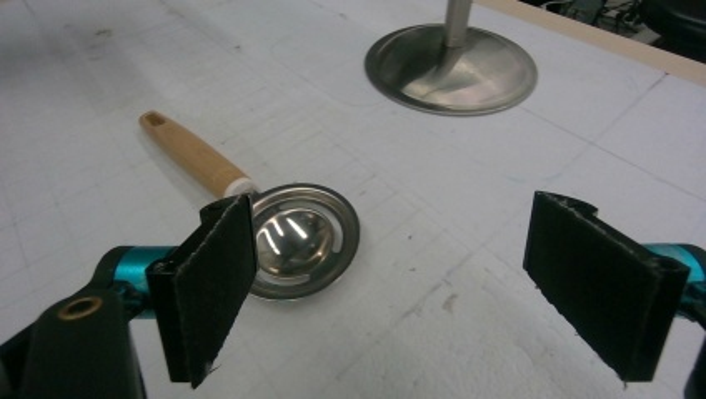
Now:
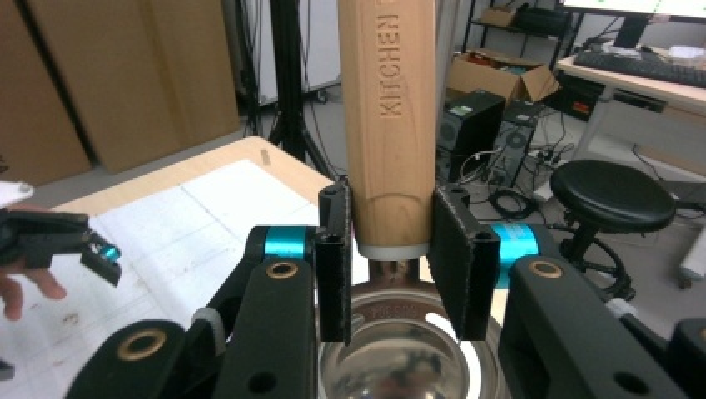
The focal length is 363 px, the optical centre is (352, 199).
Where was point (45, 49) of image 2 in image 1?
out of view
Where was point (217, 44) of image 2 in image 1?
out of view
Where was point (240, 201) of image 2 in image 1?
out of view
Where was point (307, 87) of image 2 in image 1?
out of view
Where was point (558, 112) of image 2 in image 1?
out of view
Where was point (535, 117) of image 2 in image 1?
out of view
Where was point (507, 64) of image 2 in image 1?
out of view
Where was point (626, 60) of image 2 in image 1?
out of view
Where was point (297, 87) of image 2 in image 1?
out of view
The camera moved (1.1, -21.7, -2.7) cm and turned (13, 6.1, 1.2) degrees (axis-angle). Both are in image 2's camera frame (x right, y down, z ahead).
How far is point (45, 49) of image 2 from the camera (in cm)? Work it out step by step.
Match in image 1: out of view, so can't triangulate
Depth ~ 145.3 cm
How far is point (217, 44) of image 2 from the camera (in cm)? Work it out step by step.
Match in image 1: out of view, so can't triangulate
Depth ~ 179.4 cm
